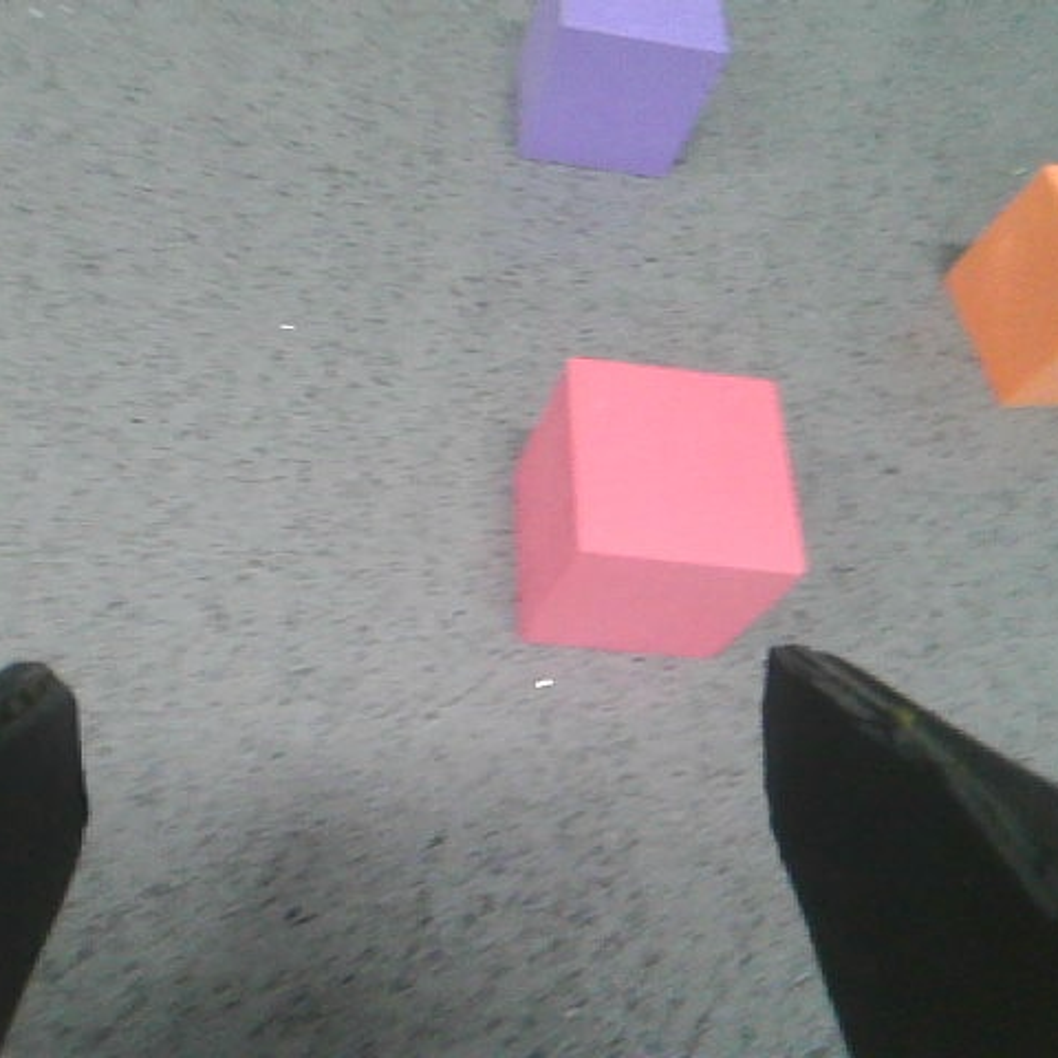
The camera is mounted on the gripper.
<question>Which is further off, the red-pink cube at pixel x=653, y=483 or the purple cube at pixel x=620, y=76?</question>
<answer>The purple cube.</answer>
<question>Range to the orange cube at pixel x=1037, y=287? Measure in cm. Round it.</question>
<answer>38 centimeters.</answer>
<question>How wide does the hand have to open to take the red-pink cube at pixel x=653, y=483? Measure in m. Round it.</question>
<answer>0.08 meters.</answer>
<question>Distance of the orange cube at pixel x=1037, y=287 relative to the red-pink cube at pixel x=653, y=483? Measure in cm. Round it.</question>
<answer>20 centimeters.</answer>
